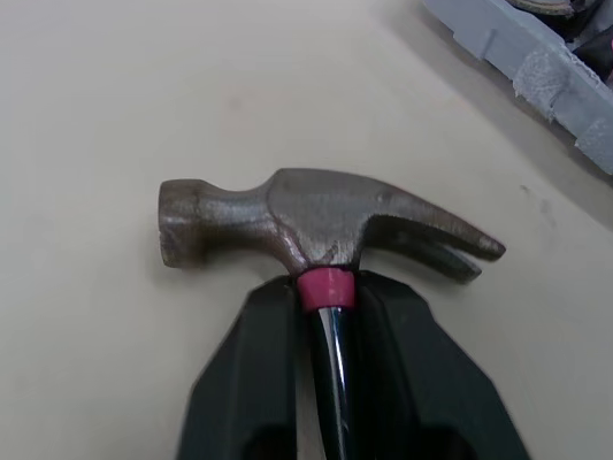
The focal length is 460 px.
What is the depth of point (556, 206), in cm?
12.3
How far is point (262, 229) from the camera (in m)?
0.098
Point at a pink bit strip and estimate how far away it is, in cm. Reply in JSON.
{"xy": [323, 289], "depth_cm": 9.1}
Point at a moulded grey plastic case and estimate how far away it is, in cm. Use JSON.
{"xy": [612, 120], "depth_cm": 11.7}
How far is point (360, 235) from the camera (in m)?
0.097
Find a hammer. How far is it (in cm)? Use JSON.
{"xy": [311, 217], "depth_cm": 9.7}
